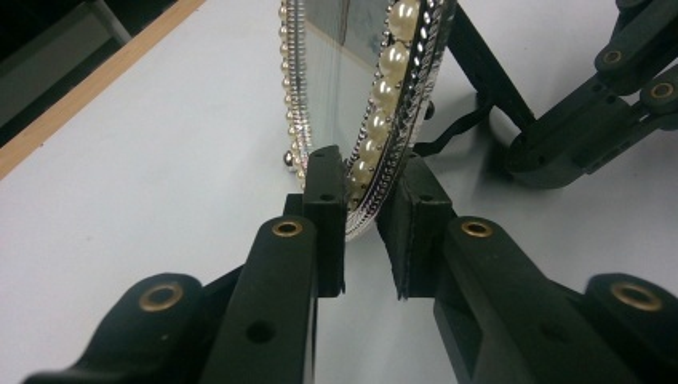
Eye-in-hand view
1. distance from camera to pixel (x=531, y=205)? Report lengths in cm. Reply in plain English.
Estimated at 15.1 centimeters.
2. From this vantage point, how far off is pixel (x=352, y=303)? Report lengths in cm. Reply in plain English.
The camera is 14.4 centimeters from pixel (x=352, y=303).
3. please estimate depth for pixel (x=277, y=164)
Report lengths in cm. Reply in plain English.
Close to 20.3 centimeters.
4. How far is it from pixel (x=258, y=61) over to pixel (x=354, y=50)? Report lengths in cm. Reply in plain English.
It's about 19.2 centimeters.
